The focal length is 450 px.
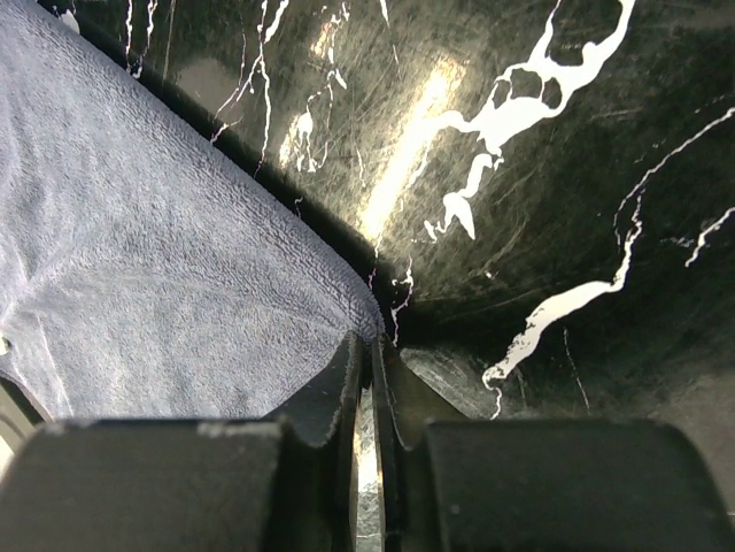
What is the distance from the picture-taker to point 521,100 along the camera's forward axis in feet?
0.34

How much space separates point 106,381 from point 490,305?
261 millimetres

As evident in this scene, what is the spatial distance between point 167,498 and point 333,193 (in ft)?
0.40

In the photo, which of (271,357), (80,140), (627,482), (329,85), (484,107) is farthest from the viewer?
(80,140)

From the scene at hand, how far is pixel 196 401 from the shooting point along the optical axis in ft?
0.76

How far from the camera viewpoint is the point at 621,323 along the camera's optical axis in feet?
0.36

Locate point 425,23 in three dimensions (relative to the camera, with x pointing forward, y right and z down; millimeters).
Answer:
(111, 13, -64)

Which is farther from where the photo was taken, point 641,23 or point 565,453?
point 641,23

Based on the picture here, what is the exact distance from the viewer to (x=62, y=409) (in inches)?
13.50

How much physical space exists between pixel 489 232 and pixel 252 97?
0.299 feet

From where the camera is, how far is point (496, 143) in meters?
0.11

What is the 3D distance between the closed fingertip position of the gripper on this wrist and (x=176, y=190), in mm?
102

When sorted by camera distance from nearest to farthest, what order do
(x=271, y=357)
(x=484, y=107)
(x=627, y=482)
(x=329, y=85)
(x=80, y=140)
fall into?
(x=627, y=482) < (x=484, y=107) < (x=329, y=85) < (x=271, y=357) < (x=80, y=140)

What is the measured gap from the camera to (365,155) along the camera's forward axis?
133 mm

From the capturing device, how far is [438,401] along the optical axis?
88mm

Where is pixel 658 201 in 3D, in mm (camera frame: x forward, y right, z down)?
(97, 63, -17)

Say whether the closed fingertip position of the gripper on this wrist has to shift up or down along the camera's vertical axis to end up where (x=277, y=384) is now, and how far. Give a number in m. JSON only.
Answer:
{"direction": "down", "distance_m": 0.025}

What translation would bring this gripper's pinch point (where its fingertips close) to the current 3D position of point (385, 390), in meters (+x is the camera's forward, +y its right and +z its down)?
(-0.056, 0.004, 0.003)

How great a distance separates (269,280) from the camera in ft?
0.55

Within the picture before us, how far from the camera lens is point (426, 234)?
0.13 m

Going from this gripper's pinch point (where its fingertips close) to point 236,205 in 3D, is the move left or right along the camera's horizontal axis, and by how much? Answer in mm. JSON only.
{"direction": "left", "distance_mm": 48}

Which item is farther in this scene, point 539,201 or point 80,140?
point 80,140

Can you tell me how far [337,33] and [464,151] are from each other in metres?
0.05

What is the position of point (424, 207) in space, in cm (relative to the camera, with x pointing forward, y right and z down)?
(12.9, 1.5, -2.1)

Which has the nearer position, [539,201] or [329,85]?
[539,201]

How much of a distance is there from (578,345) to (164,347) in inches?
7.77

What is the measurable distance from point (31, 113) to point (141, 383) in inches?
6.00
